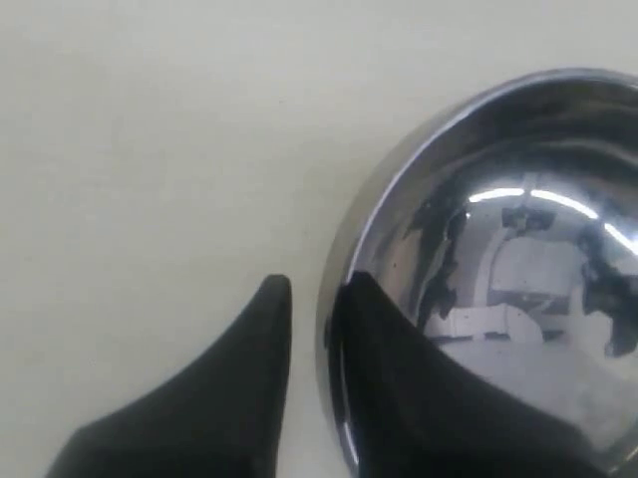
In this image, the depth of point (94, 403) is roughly 0.156m.
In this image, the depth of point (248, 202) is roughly 0.171m.
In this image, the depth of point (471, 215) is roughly 0.145m.
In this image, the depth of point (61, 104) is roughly 0.159m.
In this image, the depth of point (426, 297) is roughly 0.141m.
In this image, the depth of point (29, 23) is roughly 0.158m.
